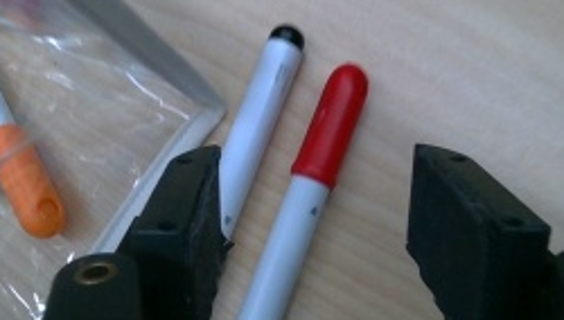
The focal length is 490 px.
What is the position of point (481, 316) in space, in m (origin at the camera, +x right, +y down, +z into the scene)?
(0.031, 0.024, 0.076)

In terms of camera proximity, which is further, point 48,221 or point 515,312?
point 48,221

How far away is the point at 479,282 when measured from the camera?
7.6 centimetres

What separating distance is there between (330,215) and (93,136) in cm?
10.2

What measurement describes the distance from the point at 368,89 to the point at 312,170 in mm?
41

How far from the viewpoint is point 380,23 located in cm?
20.0

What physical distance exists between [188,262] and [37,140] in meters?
0.16

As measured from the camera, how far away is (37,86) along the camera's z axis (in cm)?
20.9

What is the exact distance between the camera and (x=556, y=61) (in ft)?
0.62

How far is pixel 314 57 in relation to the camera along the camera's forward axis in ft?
0.66

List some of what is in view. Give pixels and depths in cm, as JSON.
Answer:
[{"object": "red-capped marker", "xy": [294, 217], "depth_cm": 17.5}, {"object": "black-capped marker", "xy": [260, 120], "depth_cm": 18.3}]

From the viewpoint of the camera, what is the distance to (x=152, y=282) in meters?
0.07

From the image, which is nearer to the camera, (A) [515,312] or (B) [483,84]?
(A) [515,312]

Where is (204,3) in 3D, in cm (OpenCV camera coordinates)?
(-3.4, -6.8, 21.0)

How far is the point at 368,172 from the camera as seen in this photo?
0.616 feet

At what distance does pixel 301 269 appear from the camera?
18.2 cm
